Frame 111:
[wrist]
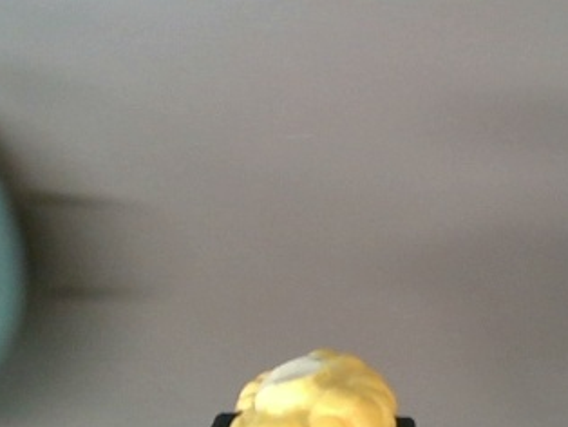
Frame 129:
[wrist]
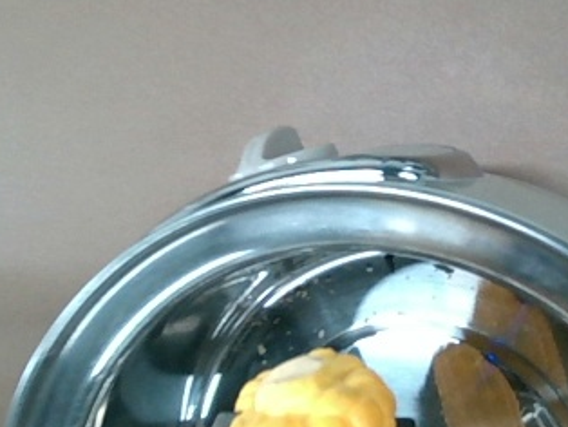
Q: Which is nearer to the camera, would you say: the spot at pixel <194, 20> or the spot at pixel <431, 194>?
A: the spot at pixel <431, 194>
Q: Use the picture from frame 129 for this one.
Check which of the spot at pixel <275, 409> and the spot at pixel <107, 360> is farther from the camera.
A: the spot at pixel <107, 360>
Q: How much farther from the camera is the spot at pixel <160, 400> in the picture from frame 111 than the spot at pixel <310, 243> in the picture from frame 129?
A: 31.9 centimeters
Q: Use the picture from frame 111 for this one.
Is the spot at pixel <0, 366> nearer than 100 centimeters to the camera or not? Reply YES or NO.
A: YES
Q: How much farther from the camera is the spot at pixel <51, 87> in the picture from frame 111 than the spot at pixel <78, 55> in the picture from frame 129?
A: 6.6 centimeters
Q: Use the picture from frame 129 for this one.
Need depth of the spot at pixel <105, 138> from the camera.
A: 37.8 centimeters
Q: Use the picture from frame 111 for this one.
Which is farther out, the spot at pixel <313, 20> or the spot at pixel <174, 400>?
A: the spot at pixel <174, 400>
